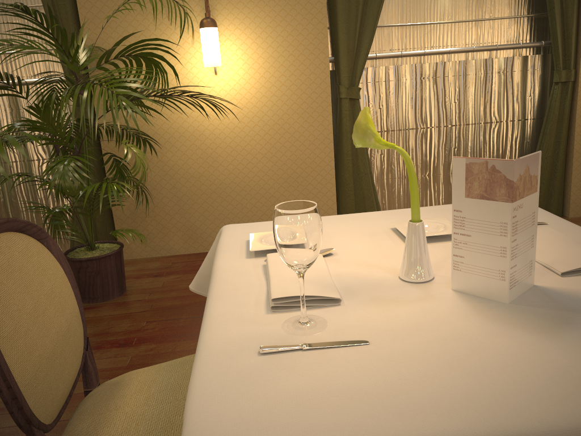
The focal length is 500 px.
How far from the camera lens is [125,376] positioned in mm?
1337

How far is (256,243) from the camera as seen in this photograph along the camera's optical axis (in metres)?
1.36

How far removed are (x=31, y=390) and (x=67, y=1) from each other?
3070 millimetres

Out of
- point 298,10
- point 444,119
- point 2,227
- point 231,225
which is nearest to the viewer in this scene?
point 2,227

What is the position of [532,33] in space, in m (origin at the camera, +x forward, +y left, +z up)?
(3.81, -1.83, 1.40)

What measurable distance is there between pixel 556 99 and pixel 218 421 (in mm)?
3890

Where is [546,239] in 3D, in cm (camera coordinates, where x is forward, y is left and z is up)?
(122, -62, -5)

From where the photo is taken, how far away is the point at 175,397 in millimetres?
1177

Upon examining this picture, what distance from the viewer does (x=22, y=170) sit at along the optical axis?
147 inches

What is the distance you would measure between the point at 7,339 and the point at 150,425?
0.35 meters

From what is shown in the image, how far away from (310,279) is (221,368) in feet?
1.14

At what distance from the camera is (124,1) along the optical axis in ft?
9.60

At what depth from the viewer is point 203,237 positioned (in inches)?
149

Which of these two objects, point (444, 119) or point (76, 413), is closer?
point (76, 413)

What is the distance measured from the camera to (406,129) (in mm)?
3871

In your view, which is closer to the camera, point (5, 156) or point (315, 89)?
point (5, 156)

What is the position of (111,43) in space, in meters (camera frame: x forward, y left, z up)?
(3.38, 1.20, 1.17)

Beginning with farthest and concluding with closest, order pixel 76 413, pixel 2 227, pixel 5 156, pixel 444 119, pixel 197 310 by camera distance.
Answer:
pixel 444 119 > pixel 197 310 > pixel 5 156 > pixel 76 413 > pixel 2 227

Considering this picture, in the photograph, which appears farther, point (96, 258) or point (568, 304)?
point (96, 258)

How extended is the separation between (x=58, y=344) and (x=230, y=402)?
1.98ft

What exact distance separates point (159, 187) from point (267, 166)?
80 centimetres

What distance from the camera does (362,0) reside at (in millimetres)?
3452

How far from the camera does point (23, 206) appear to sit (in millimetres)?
3784
